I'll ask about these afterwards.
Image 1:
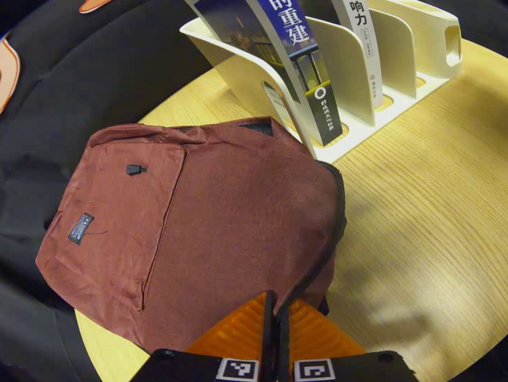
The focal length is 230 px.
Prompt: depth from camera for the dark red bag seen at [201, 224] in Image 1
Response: 210 mm.

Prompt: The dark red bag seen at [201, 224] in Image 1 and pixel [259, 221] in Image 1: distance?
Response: 61 mm.

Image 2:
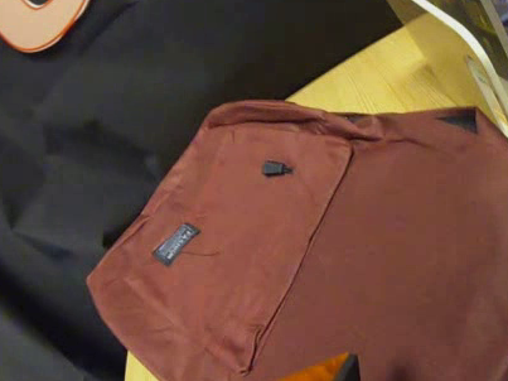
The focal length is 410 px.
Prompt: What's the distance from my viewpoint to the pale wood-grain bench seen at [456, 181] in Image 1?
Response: 160 mm.

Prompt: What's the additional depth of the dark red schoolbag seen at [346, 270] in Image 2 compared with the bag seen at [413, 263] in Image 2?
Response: 39 mm.

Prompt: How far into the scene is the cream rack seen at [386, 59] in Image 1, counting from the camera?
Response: 208 mm.

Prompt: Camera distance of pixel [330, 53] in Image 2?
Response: 645 mm.

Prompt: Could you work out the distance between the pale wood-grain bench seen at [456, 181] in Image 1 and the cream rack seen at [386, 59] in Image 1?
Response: 190 mm.

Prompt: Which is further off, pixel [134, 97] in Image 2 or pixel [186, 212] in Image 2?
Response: Pixel [134, 97] in Image 2.

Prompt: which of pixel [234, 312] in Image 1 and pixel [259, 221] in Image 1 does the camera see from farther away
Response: Pixel [259, 221] in Image 1.

